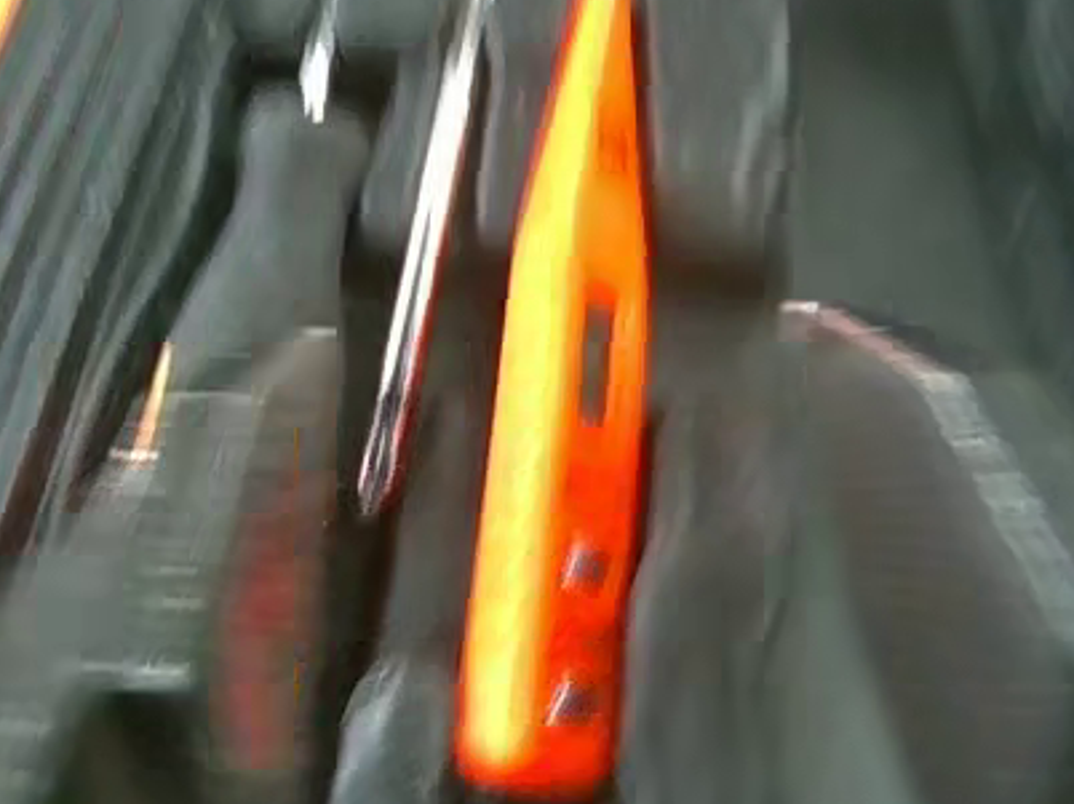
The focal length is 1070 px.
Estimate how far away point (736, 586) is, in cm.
10.9
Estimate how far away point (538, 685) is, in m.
0.11
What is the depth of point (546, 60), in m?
0.15
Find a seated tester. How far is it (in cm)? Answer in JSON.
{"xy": [559, 383], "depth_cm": 11.9}
